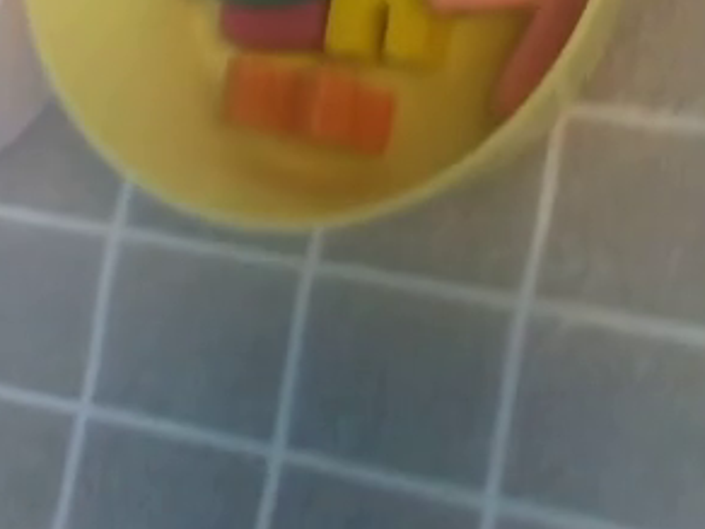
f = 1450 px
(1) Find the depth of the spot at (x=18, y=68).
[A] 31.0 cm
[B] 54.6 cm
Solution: A
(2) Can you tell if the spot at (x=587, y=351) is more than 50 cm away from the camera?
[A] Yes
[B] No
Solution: B
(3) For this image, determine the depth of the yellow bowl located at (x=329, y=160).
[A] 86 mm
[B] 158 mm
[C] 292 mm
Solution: C
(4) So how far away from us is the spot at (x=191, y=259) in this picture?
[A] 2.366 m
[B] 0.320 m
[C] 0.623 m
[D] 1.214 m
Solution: B
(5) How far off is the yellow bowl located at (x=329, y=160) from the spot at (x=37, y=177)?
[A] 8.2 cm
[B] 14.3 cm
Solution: A
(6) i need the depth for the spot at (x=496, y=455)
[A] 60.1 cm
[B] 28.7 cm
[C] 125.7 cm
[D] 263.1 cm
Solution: B
